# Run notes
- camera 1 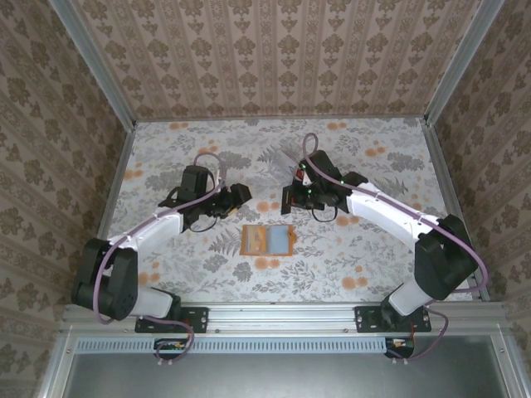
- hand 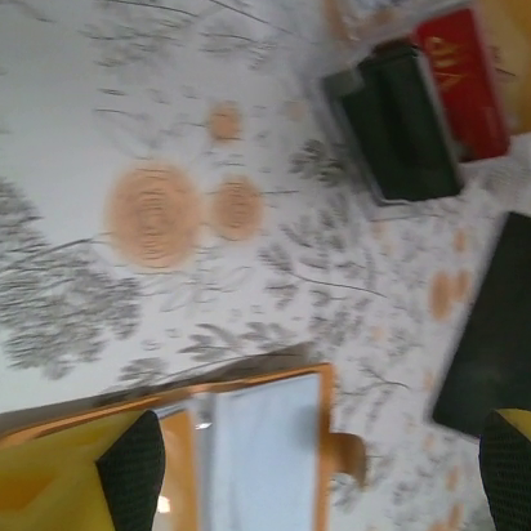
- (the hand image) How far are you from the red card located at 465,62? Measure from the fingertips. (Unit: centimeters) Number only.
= 21.4
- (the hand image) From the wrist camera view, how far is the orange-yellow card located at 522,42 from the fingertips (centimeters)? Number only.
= 23.9
